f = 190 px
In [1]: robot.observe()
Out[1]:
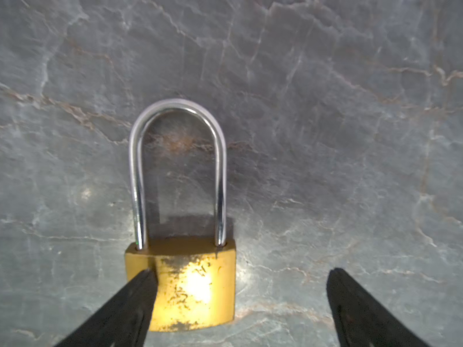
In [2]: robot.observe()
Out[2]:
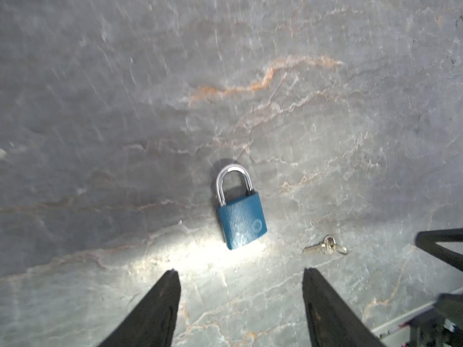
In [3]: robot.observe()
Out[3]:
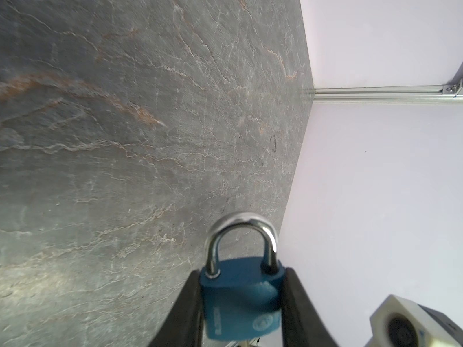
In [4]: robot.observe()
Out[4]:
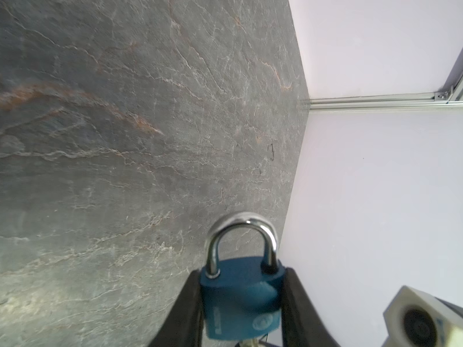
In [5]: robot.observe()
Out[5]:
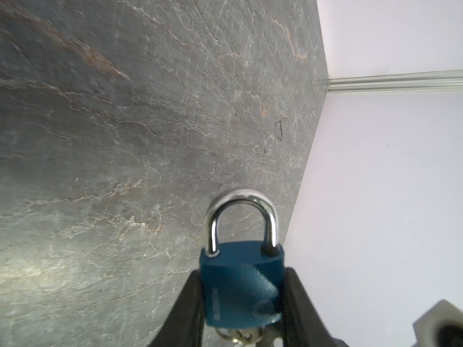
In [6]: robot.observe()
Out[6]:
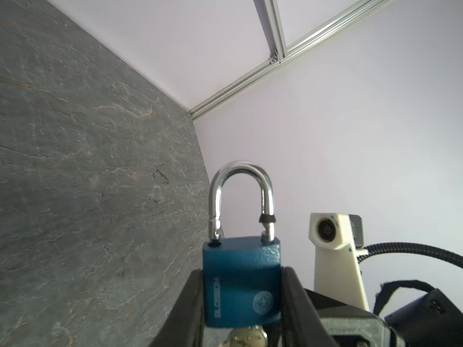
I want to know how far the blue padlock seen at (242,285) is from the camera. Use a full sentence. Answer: The camera is separated from the blue padlock seen at (242,285) by 8.2 centimeters.
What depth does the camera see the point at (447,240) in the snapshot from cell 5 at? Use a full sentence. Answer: From the lens, the point at (447,240) in the snapshot from cell 5 is about 42.5 centimeters away.
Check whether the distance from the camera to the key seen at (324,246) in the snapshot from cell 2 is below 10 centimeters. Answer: No
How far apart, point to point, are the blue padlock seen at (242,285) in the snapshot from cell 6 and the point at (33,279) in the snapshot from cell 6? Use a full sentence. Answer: The 3D distance between the blue padlock seen at (242,285) in the snapshot from cell 6 and the point at (33,279) in the snapshot from cell 6 comes to 24.9 centimeters.
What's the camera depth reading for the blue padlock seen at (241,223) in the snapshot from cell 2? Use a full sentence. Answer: From where the picture was taken, the blue padlock seen at (241,223) in the snapshot from cell 2 is about 15.8 centimeters away.
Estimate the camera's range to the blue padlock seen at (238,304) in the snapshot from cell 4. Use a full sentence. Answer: Measured from the camera, the blue padlock seen at (238,304) in the snapshot from cell 4 is 8.2 centimeters away.
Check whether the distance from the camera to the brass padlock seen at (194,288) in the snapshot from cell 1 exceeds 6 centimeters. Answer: Yes
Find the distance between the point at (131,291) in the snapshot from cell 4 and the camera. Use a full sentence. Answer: Relative to the camera, the point at (131,291) in the snapshot from cell 4 sits at a depth of 19.5 centimeters.
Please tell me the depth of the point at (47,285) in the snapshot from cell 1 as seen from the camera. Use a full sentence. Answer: The scene depth at the point at (47,285) in the snapshot from cell 1 is 11.4 centimeters.
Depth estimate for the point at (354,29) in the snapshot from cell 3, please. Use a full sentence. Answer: Looking through the camera, the point at (354,29) in the snapshot from cell 3 is about 47.7 centimeters away.
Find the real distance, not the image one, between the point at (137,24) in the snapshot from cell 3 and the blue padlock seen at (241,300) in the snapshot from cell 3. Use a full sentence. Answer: The point at (137,24) in the snapshot from cell 3 and the blue padlock seen at (241,300) in the snapshot from cell 3 are 19.5 centimeters apart.
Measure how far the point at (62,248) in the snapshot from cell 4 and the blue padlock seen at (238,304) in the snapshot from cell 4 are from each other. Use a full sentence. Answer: Between the point at (62,248) in the snapshot from cell 4 and the blue padlock seen at (238,304) in the snapshot from cell 4, the distance is 13.9 centimeters.
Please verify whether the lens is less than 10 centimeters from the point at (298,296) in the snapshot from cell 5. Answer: Yes
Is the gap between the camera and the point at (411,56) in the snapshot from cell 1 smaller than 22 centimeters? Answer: Yes
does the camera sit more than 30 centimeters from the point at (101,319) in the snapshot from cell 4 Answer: No
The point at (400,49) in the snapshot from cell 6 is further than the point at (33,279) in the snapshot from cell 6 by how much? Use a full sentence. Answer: The point at (400,49) in the snapshot from cell 6 sits deeper in the scene than the point at (33,279) in the snapshot from cell 6, by 35.0 centimeters.
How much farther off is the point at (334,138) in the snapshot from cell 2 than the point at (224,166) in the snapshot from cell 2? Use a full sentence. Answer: From the viewpoint, the point at (334,138) in the snapshot from cell 2 is farther than the point at (224,166) in the snapshot from cell 2 by approximately 4.4 centimeters.
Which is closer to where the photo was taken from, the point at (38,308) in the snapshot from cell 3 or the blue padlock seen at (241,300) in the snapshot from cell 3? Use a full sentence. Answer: Of the point at (38,308) in the snapshot from cell 3 and the blue padlock seen at (241,300) in the snapshot from cell 3, the one in front from the camera's view is the blue padlock seen at (241,300) in the snapshot from cell 3.
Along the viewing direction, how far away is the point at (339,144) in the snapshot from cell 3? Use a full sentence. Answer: In camera coordinates, the point at (339,144) in the snapshot from cell 3 has a depth of 64.5 centimeters.
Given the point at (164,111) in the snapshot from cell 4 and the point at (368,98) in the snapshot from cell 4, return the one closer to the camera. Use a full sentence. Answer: When the point at (164,111) in the snapshot from cell 4 and the point at (368,98) in the snapshot from cell 4 are compared by distance to the camera, the closer is the point at (164,111) in the snapshot from cell 4.
